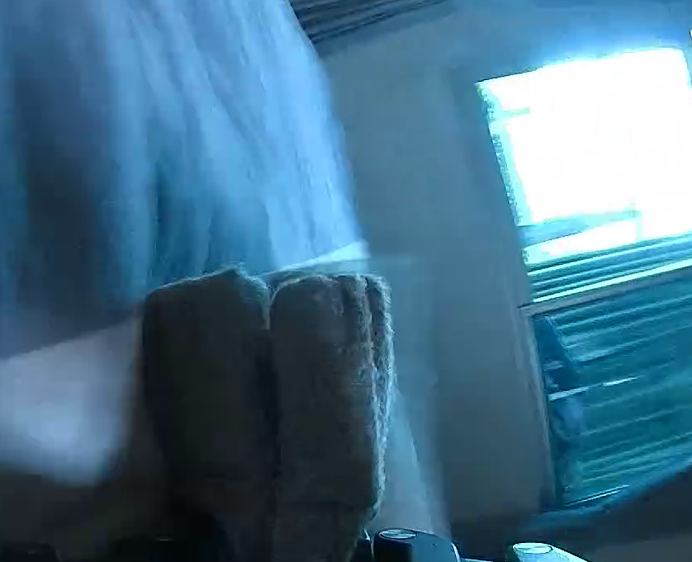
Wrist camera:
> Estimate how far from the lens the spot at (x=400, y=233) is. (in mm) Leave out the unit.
1890
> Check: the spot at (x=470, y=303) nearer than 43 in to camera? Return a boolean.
false
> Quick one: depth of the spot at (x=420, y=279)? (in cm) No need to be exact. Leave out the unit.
192
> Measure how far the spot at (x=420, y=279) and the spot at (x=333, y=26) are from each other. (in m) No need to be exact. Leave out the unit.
0.82
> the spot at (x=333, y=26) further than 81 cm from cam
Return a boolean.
true
